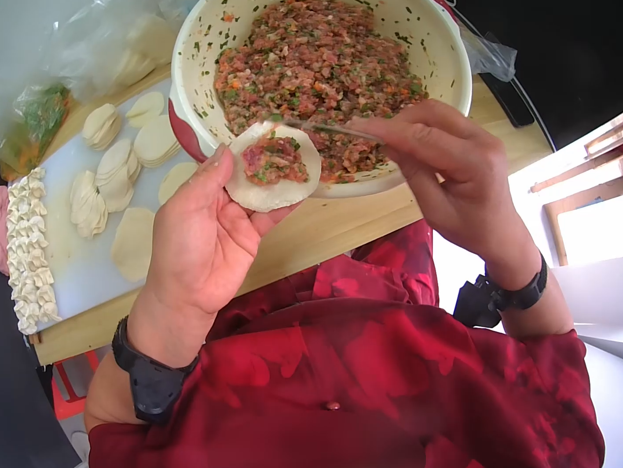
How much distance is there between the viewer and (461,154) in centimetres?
13.3

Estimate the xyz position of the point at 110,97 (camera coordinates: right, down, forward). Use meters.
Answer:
(-0.374, -0.266, 0.360)

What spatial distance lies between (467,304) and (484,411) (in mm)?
105

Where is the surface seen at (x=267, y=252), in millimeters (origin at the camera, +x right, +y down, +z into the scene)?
(-54, 22, 328)

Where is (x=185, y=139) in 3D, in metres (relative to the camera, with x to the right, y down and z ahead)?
(-0.117, -0.090, 0.224)

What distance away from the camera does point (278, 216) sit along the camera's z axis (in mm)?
200

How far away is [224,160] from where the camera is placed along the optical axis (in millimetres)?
176

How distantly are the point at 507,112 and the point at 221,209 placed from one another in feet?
1.602

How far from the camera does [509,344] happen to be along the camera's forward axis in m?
0.179

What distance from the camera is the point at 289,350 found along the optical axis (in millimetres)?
202

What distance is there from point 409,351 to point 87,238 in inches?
16.82

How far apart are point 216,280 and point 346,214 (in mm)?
197

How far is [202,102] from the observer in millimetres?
251

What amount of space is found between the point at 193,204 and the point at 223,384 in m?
0.143

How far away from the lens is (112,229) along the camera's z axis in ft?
1.005

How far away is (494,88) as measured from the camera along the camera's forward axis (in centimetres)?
35.9

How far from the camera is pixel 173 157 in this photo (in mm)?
328
